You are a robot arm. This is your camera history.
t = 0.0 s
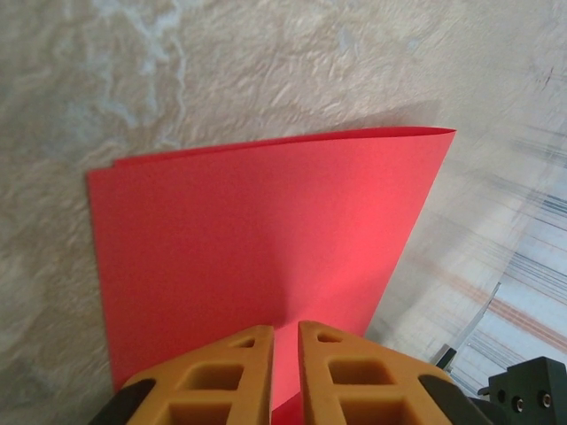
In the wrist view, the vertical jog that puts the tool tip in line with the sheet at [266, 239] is 0.032 m up.
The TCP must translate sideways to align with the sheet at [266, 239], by 0.004 m left.
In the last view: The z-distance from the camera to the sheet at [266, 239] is 0.077 m.
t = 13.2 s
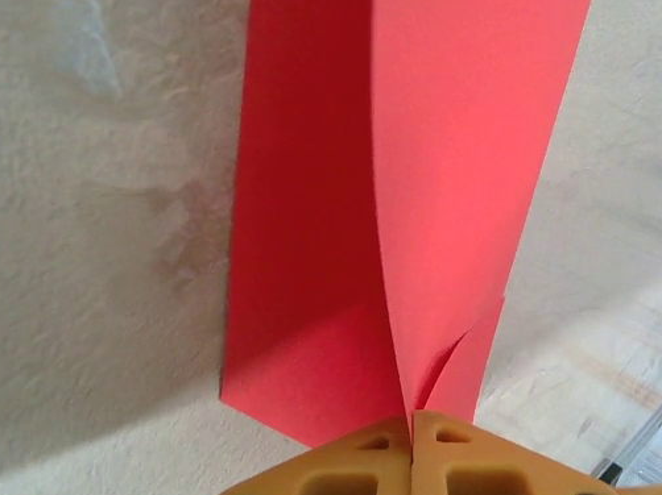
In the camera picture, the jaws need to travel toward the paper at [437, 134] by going up.
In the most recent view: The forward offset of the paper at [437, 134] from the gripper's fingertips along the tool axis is 0.032 m.
